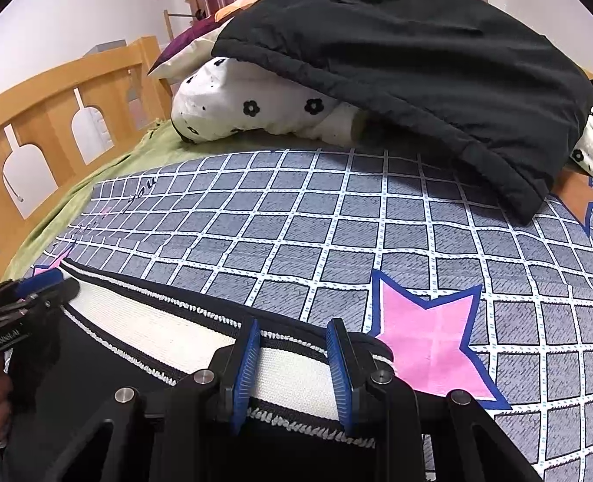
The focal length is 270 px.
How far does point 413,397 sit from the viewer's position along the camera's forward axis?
0.204ft

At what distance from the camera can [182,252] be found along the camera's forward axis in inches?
9.78

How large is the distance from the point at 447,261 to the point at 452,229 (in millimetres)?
40

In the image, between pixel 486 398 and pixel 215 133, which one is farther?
pixel 215 133

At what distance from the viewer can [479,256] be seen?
0.177 m

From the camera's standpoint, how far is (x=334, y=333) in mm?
102

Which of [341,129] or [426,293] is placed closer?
[426,293]

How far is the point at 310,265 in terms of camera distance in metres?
0.205

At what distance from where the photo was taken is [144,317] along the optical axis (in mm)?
122

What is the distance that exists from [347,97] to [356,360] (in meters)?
0.244

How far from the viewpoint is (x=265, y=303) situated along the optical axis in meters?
0.185

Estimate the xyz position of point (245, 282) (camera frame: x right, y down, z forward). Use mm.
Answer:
(-39, 32, 204)

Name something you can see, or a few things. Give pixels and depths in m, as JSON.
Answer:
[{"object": "black jacket", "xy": [420, 64], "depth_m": 0.208}, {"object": "grey checked sheet", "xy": [333, 233], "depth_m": 0.229}]

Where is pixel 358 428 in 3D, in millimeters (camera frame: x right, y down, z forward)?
(18, 53, 61)

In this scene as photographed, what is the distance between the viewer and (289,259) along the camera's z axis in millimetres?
216

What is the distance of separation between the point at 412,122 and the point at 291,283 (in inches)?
7.11

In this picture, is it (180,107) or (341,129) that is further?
(180,107)

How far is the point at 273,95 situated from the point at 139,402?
39.2cm
